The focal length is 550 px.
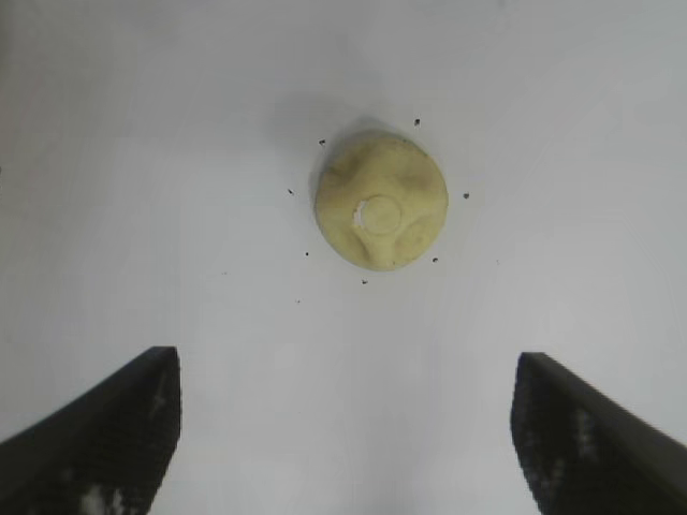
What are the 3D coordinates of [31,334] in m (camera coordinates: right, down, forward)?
(-0.168, 0.047, 0.297)

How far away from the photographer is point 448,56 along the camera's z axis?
0.269m

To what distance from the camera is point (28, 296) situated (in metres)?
0.295

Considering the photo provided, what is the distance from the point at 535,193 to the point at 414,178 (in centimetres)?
6.7

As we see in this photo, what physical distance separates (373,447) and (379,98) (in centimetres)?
18.2

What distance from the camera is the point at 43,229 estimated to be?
0.290m

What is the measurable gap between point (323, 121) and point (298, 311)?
0.323 ft

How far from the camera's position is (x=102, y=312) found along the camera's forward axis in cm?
29.4

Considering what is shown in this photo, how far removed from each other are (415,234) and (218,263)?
0.105 meters

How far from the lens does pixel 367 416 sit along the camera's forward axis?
0.959 ft

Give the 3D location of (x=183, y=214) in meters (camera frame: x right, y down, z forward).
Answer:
(-0.085, -0.016, 0.285)

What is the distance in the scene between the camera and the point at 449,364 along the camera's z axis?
0.940 feet

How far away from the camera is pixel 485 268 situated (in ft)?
0.918

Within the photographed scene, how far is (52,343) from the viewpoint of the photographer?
0.297m

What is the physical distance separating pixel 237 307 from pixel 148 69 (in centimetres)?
12.9

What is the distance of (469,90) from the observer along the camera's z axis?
27.0cm

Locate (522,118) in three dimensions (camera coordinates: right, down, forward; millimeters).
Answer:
(85, -62, 270)

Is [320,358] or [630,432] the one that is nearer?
[630,432]

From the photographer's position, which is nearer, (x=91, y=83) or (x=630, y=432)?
(x=630, y=432)

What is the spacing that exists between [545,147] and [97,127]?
0.739ft
